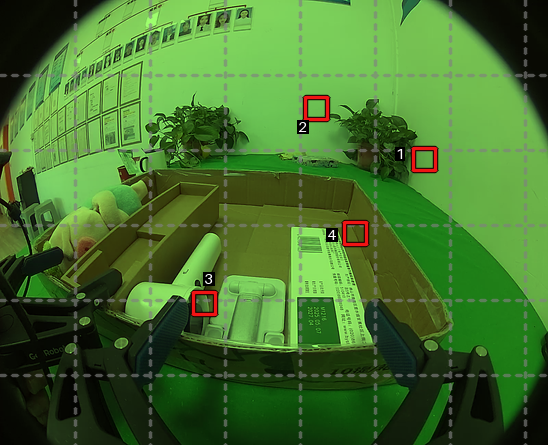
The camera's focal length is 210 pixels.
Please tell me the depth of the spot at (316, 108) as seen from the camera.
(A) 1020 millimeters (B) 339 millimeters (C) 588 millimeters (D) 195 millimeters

A

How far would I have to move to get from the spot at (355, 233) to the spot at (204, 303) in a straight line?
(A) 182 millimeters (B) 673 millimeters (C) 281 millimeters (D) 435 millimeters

C

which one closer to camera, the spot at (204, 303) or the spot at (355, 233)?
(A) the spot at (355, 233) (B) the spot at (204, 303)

B

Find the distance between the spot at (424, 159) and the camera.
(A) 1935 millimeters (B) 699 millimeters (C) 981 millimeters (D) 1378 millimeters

B

